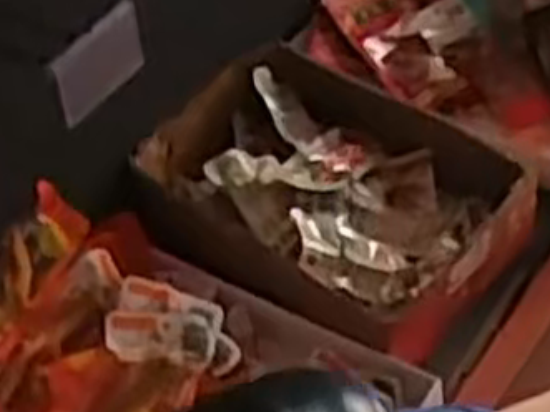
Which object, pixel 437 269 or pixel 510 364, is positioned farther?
pixel 510 364

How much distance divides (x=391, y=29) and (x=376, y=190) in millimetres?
188

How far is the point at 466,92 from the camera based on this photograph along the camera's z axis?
1.184m

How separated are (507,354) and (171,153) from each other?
1.160 ft

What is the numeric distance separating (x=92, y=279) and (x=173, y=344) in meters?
0.119

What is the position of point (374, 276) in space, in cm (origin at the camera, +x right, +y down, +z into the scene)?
(8.1, 5.7, 101.3)

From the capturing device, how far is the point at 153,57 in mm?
1299

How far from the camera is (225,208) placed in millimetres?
1049

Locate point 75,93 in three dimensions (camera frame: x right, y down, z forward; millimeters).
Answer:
(-100, -56, 636)

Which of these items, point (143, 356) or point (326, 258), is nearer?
point (143, 356)

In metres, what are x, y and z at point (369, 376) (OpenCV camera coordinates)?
(0.072, 0.130, 0.949)

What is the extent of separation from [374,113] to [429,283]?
0.181 meters

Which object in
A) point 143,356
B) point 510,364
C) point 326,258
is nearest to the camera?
point 143,356

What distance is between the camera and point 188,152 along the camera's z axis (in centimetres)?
113.4

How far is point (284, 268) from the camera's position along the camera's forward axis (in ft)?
3.300

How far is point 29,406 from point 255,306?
0.188m

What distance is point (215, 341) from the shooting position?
929mm

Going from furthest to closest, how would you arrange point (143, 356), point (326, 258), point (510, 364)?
1. point (510, 364)
2. point (326, 258)
3. point (143, 356)

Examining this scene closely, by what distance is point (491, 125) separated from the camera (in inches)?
46.24

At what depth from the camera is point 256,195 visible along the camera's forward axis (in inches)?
40.65

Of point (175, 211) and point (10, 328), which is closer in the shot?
point (10, 328)

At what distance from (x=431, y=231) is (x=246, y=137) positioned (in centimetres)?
20.1

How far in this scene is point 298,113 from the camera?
1146mm
